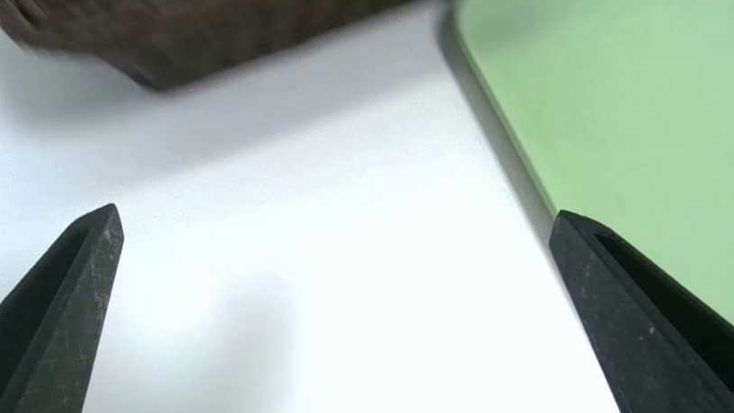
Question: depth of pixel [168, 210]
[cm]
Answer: Approximately 29.7 centimeters

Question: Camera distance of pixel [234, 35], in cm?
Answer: Approximately 28.2 centimeters

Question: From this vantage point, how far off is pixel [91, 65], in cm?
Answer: Approximately 33.4 centimeters

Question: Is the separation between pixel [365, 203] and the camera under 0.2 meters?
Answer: Nope

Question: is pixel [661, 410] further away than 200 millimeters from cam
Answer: Nope

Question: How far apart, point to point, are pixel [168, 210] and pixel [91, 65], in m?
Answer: Approximately 0.112 meters

